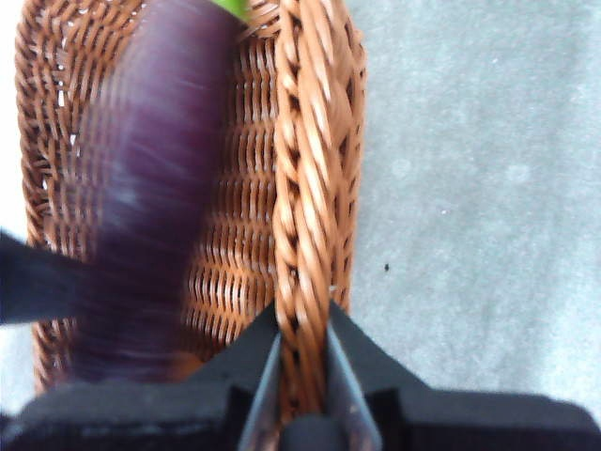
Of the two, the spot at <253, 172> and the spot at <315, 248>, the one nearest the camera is the spot at <315, 248>.
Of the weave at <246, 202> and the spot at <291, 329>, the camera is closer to the spot at <291, 329>.
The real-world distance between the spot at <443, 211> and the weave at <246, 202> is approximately 0.11 m.
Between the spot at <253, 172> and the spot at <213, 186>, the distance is 0.02 m.
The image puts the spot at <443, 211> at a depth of 0.23 m.
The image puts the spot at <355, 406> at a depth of 0.08 m.
